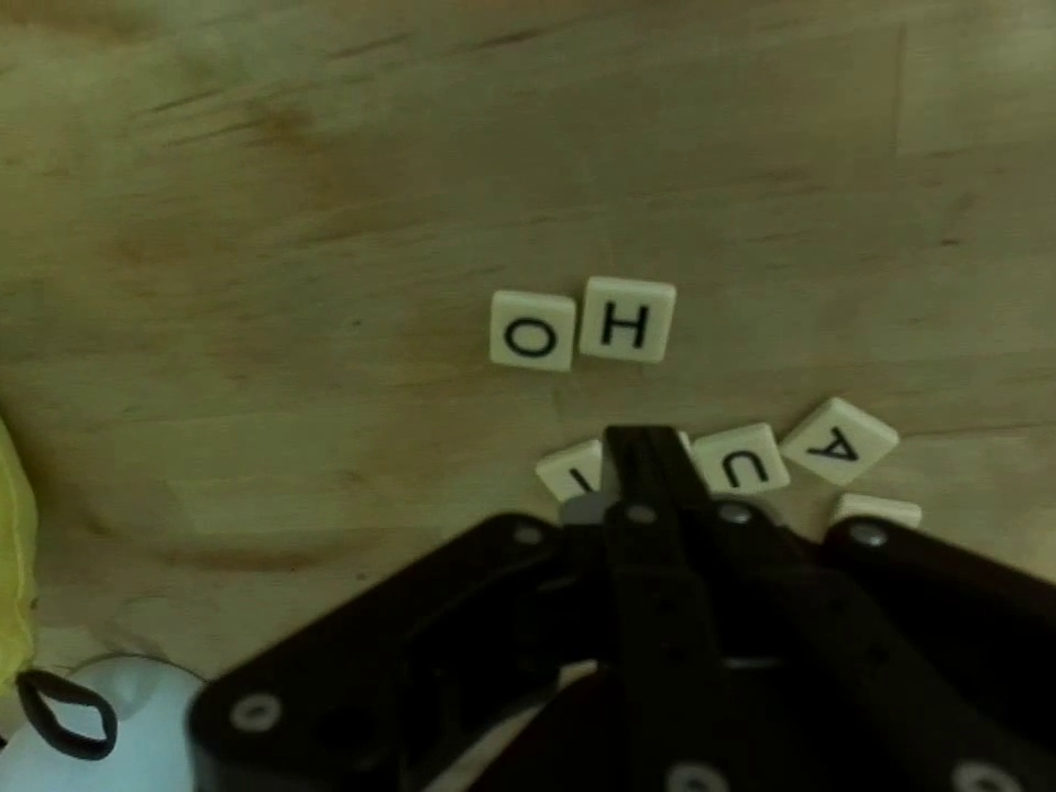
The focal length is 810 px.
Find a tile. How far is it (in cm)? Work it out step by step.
Pixel: (843, 438)
Opposite edges: (808, 469), (870, 415)
Size in the image = √((870 - 808)² + (469 - 415)²) = 82 px
True size ≈ 1.9 cm
Distance from the camera = focal length × true size / size in the image = 810 × 1.9 / 82 = 18.8 cm
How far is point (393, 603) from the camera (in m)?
0.104
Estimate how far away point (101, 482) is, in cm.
24.8
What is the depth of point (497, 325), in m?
0.181
